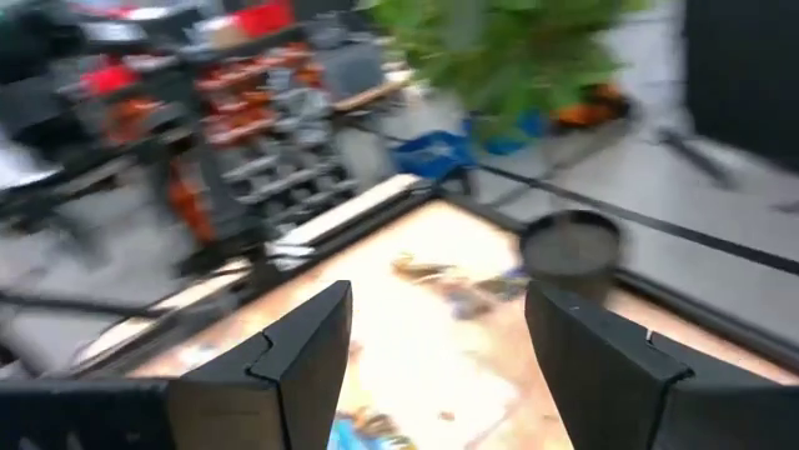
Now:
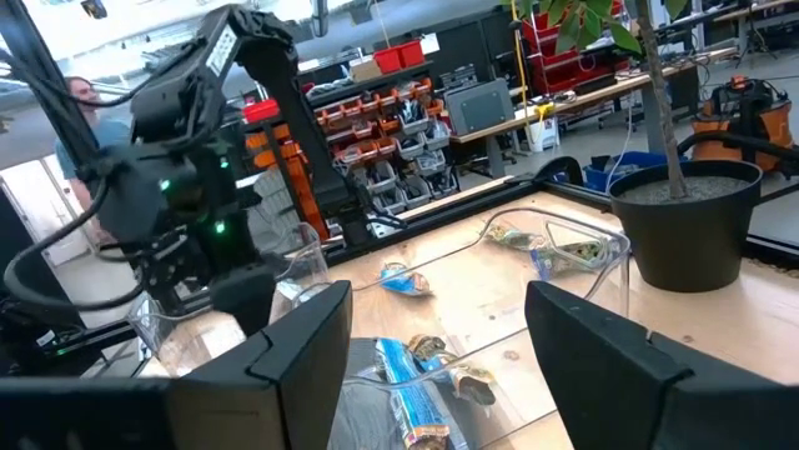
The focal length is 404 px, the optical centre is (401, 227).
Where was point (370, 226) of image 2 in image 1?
[273, 262]
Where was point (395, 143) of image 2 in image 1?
[269, 116]
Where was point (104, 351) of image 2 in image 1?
out of view
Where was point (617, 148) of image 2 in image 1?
hidden
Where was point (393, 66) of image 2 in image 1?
[258, 30]
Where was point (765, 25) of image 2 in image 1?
out of view
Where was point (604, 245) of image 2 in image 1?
[506, 280]
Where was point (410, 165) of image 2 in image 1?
[288, 137]
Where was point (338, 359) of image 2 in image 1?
on the gripper
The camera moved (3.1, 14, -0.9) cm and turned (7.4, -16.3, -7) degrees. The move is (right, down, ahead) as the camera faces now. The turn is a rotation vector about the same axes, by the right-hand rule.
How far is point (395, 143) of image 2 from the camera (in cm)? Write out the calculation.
Match in image 1: (269, 116)
Lens distortion: small
Corrected for the turn = (269, 116) rotated by (-7.4, 16.3, 7) degrees = (400, 167)
Disparity in y = 167 - 143 = 24 px
Pixels from centre = 167 - 227 = -60 px
Depth = (focal length × move down - pixels from centre × move ahead) / disparity = (404 × 14 - (-60) × (-0.9)) / 24 = (5656 - 54) / 24 = 5602 / 24 = 233.4 cm
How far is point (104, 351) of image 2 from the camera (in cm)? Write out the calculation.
Match in image 1: out of view, so can't triangulate
Estimated depth ≈ 74.2 cm
